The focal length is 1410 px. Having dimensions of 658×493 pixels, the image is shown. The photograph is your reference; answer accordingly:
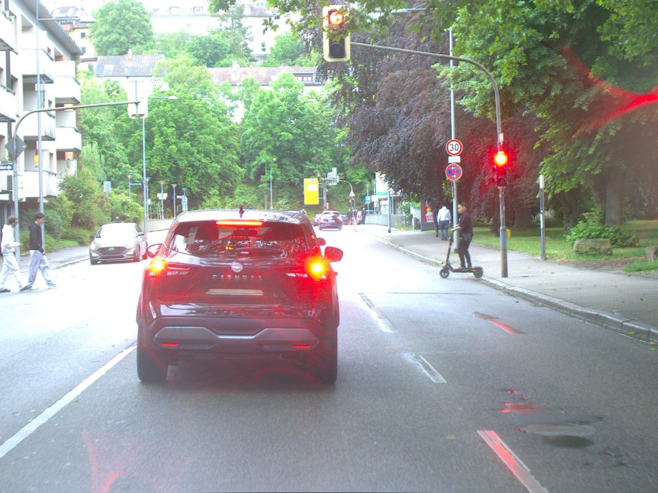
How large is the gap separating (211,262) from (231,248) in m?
0.21

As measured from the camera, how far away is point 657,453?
9.47m

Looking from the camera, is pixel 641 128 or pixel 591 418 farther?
pixel 641 128

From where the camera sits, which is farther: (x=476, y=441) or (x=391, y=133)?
(x=391, y=133)

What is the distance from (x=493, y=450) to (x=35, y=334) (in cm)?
1112

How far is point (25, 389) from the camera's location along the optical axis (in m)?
12.6

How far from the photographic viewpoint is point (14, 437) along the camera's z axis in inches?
390

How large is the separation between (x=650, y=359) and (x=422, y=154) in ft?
164

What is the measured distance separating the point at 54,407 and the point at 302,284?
2.37 meters

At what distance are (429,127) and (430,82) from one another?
230cm

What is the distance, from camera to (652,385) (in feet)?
43.4

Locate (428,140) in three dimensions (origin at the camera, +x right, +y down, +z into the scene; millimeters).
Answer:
(4425, -4667, 62615)

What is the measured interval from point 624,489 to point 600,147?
42.4 metres

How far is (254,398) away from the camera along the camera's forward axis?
1199cm

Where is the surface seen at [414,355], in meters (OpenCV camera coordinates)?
(0.97, 1.23, 16.02)

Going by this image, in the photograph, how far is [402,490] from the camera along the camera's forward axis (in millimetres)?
7982

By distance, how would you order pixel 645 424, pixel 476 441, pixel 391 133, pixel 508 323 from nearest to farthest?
pixel 476 441 < pixel 645 424 < pixel 508 323 < pixel 391 133

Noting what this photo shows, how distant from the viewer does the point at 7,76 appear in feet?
182

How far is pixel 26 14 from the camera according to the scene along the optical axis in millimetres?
61977

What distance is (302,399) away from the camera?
476 inches

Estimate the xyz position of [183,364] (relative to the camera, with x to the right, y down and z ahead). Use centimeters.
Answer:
(-130, 105, 1258)

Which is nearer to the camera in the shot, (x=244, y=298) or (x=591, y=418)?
(x=591, y=418)

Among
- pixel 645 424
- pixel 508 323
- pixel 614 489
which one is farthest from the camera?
pixel 508 323
